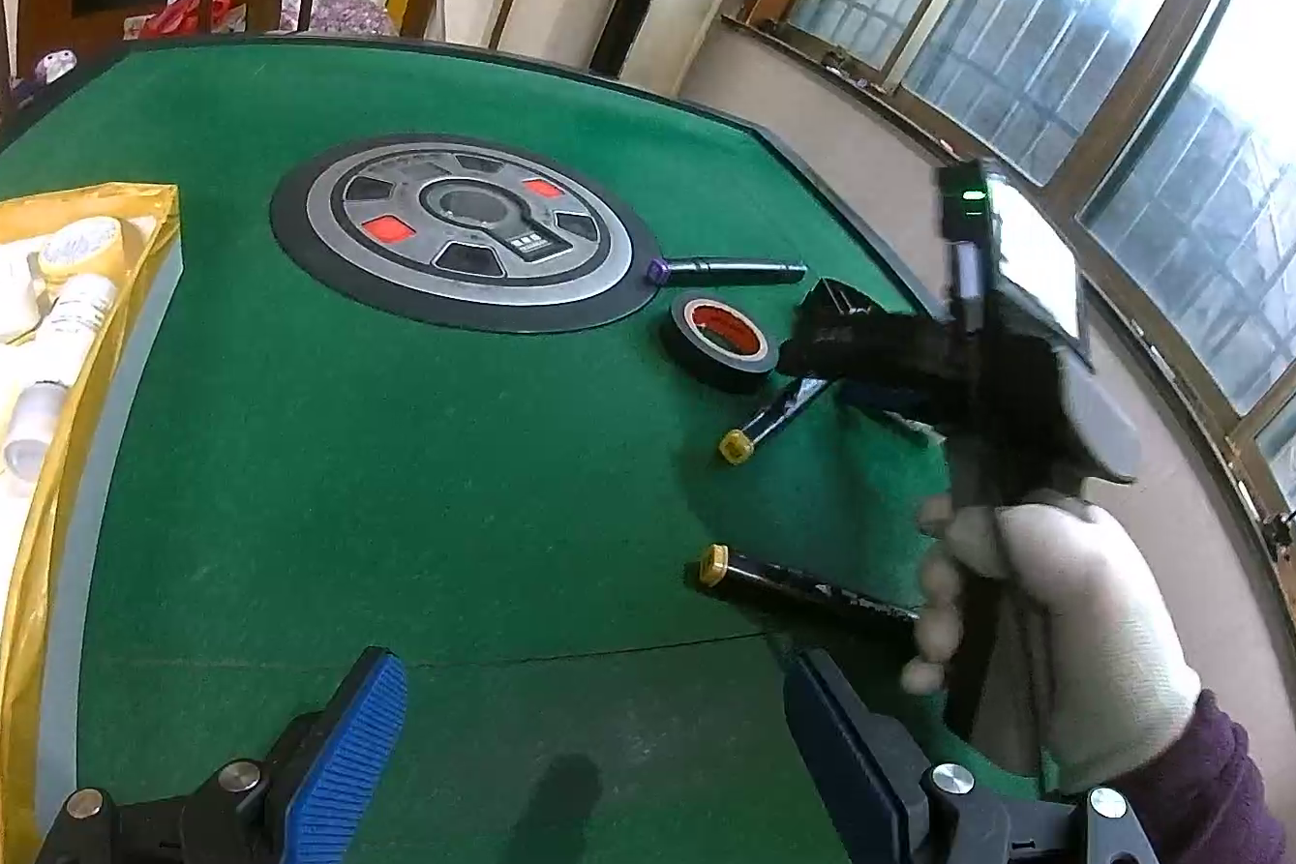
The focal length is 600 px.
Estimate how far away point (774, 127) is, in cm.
149.4
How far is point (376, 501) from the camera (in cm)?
18.2
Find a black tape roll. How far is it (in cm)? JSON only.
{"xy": [708, 335], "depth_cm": 29.3}
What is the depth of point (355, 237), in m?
0.261
